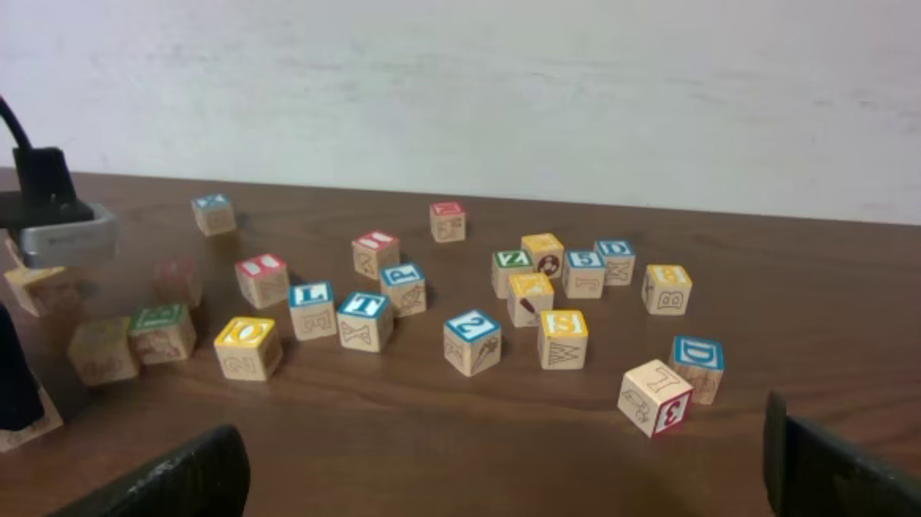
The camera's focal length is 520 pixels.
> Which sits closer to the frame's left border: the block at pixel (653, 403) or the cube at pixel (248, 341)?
The cube
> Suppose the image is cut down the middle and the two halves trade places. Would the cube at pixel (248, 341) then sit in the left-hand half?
No
